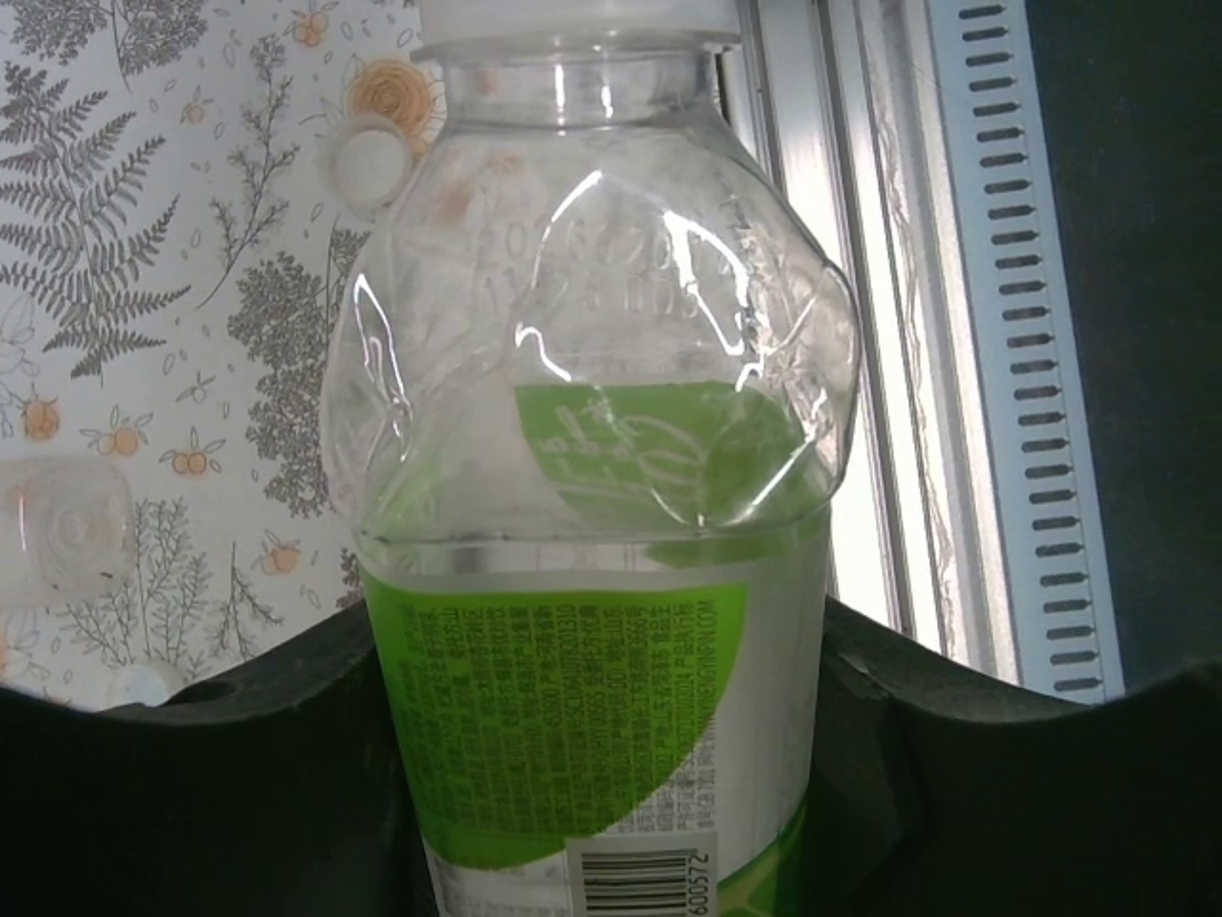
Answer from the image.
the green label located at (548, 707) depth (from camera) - 7.5 cm
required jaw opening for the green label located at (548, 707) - 3.5 cm
